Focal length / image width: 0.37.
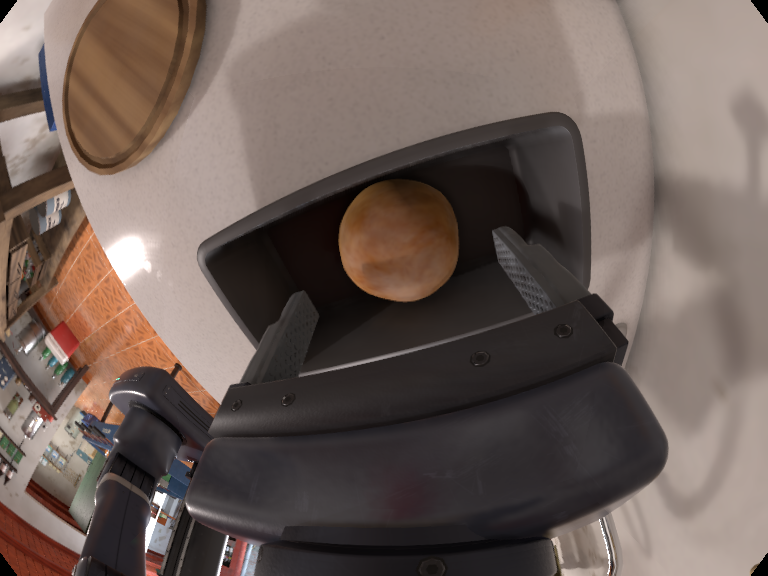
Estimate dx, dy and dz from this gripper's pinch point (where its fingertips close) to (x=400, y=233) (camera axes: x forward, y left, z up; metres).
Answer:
(0.007, -0.001, 0.025)

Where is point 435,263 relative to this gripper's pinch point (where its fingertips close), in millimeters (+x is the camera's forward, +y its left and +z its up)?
(17, -24, 8)

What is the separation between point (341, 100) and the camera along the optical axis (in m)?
0.168

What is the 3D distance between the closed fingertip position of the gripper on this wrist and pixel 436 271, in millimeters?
33

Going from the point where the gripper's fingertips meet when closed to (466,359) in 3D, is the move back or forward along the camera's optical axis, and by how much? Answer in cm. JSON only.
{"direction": "back", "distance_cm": 9.6}

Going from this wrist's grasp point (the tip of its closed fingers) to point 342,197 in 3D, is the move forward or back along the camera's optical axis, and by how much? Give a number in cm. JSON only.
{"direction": "forward", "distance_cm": 4.8}

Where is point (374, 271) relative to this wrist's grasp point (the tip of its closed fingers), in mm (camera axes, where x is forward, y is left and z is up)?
(18, 14, 3)

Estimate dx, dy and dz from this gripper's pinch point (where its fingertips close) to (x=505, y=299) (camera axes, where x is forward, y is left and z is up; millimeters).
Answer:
(33, -79, -15)

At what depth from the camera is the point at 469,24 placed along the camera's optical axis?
0.430 feet

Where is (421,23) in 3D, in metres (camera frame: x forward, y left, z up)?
(0.134, -0.026, 0.186)

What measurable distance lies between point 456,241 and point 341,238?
0.250 ft

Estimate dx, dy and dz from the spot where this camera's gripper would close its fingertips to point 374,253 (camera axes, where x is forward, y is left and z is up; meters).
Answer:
(0.012, 0.014, 0.014)

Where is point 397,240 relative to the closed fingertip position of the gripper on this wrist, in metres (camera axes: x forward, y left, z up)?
(0.008, 0.001, 0.021)

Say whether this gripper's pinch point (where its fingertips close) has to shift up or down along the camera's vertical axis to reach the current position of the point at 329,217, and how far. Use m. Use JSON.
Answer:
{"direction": "up", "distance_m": 0.048}

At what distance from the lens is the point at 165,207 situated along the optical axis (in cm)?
20.7

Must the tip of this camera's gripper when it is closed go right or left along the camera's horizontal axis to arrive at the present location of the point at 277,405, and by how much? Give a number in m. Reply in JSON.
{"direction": "left", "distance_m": 0.038}

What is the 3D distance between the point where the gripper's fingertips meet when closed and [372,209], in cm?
4.5

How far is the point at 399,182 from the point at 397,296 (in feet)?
0.248

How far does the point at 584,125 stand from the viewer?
0.529 ft
